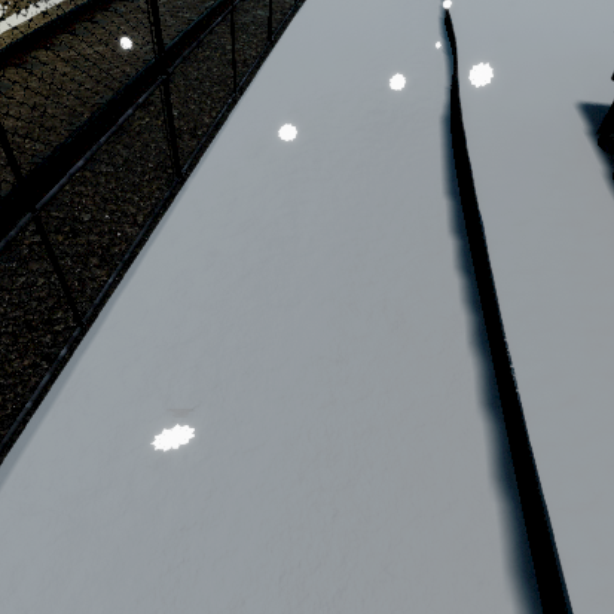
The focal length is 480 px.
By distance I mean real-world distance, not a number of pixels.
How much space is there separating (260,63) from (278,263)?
4424 millimetres

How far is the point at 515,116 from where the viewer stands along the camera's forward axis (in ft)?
19.6

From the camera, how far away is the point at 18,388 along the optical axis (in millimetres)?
3016

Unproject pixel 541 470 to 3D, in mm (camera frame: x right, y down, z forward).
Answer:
(1325, 928, 2821)

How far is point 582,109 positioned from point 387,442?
5319 mm

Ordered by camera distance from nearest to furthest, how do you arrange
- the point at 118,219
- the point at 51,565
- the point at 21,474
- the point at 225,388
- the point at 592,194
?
the point at 51,565 < the point at 21,474 < the point at 225,388 < the point at 118,219 < the point at 592,194

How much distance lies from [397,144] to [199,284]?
3.80 metres

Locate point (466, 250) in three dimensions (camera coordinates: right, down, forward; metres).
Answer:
(1.58, -0.57, 4.89)

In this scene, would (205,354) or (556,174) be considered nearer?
(205,354)

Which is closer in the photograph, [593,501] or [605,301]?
[593,501]

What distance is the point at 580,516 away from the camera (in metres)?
2.65

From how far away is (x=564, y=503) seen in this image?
2694 mm

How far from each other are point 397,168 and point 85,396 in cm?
445

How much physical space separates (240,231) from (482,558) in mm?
3075

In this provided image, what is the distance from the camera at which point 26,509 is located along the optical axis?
2.55m

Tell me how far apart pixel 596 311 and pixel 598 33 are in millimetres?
7089

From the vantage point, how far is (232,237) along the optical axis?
4253 millimetres

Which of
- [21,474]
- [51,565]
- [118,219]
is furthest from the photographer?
[118,219]

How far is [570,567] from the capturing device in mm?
2481

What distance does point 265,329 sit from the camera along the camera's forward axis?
11.9ft

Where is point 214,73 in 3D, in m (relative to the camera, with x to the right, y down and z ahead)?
(-1.30, -3.27, 6.53)

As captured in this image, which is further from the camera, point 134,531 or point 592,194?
point 592,194

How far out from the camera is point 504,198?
471 cm
